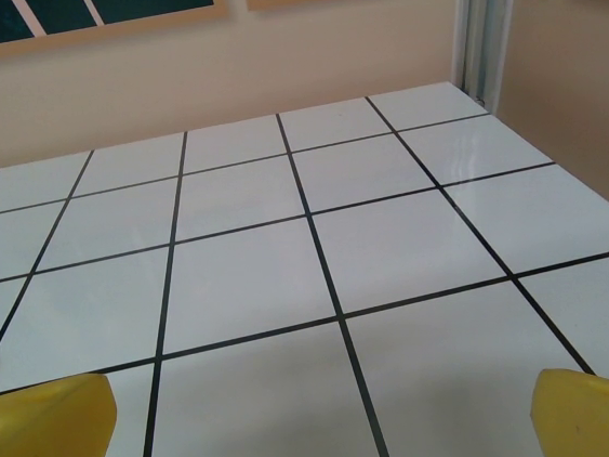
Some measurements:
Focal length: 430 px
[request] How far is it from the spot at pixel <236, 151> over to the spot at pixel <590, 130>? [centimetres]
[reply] The distance is about 31.1 centimetres.
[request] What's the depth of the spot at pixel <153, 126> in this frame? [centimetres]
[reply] Around 47.1 centimetres.
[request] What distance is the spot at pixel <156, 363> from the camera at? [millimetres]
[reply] I'd estimate 224 millimetres.
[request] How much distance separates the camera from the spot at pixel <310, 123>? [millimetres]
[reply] Maybe 435 millimetres.
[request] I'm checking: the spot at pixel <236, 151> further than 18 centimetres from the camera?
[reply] Yes
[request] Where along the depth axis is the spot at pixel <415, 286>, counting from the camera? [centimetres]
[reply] Maybe 24.2 centimetres.
